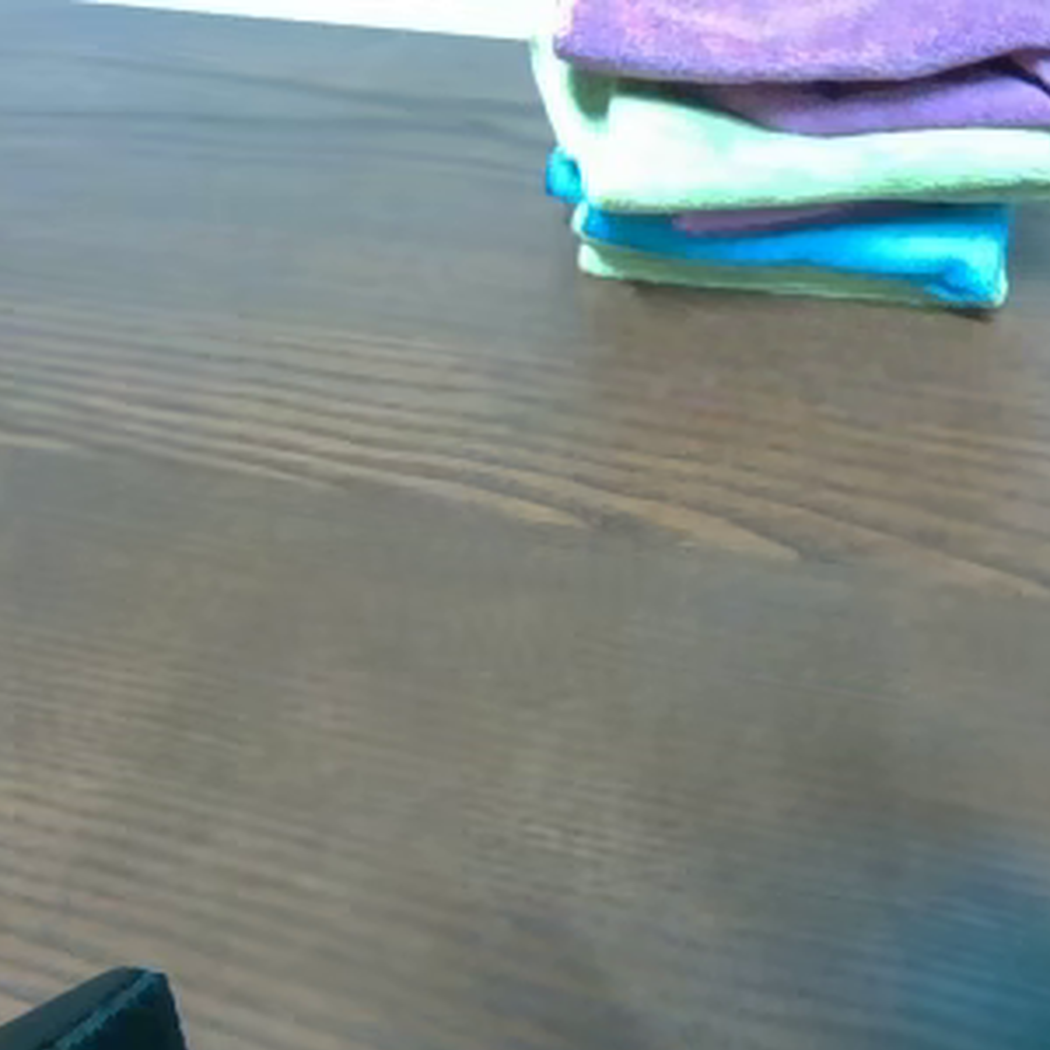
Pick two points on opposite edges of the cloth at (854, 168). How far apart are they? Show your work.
Physical size ≈ 15.9 cm
Opposite edges: (554, 123), (1045, 198)
Apparent size = sqrt((1045 - 554)^2 + (198 - 123)^2) = 497 px
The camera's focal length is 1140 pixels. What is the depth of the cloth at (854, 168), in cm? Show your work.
Depth = focal length * physical size / apparent size = 1140 * 15.9 / 497 = 36.5 cm
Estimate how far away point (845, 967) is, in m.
0.236
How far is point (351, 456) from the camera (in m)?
0.347
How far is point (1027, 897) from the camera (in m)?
0.247
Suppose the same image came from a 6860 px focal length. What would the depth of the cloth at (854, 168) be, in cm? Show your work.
Depth = focal length * physical size / apparent size = 6860 * 15.9 / 497 = 219.5 cm
